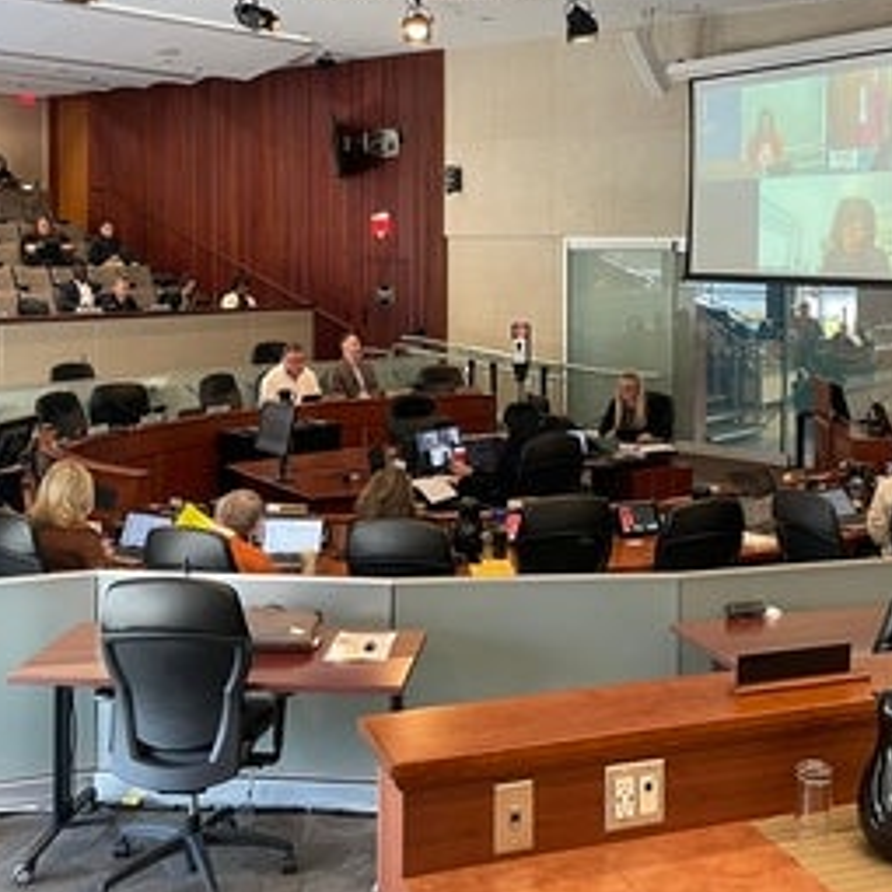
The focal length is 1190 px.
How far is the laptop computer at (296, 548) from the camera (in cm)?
512.1
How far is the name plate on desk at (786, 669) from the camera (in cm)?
245.3
